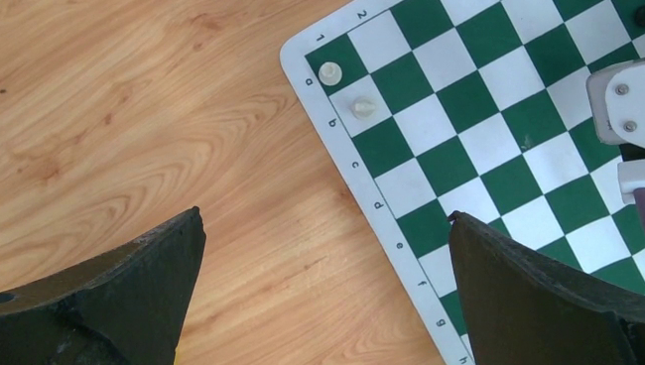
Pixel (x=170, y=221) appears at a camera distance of 131 mm.
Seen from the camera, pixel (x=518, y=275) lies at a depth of 95 mm.
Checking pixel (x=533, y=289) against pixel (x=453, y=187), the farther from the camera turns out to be pixel (x=453, y=187).
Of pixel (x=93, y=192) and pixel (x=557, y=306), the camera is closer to pixel (x=557, y=306).
